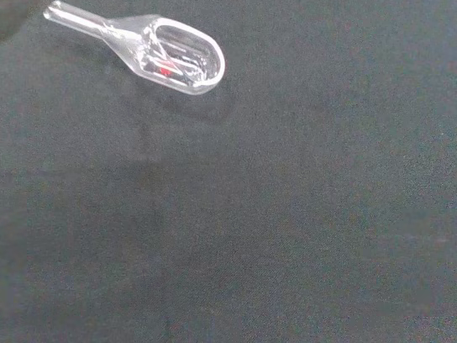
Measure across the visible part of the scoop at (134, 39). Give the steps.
True size ≈ 11.6 cm
Endpoints: (48, 7), (223, 73)
Size in the image = √((223 − 48)² + (73 − 7)²) = 187 px
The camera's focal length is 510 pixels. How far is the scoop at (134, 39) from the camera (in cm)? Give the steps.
Depth = focal length × true size / size in the image = 510 × 11.6 / 187 = 31.6 cm
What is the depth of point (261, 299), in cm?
26.5
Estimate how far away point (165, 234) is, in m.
0.270
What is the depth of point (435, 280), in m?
0.287
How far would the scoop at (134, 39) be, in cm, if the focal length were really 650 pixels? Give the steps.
Depth = focal length × true size / size in the image = 650 × 11.6 / 187 = 40.3 cm
